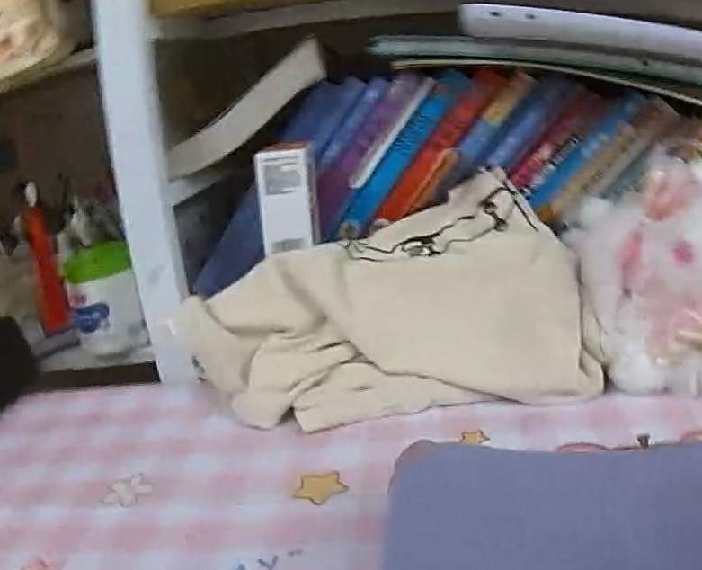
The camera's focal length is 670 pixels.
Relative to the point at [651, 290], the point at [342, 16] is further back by 15.1 cm.
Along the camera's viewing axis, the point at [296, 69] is 54.3 cm out.
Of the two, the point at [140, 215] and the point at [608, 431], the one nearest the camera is the point at [608, 431].
